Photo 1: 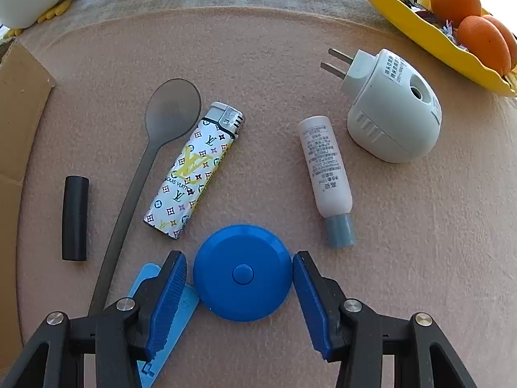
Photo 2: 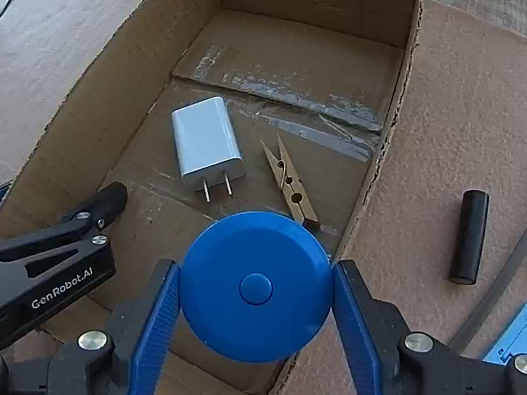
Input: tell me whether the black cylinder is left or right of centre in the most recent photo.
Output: right
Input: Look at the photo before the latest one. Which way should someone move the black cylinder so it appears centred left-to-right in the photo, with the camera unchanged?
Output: right
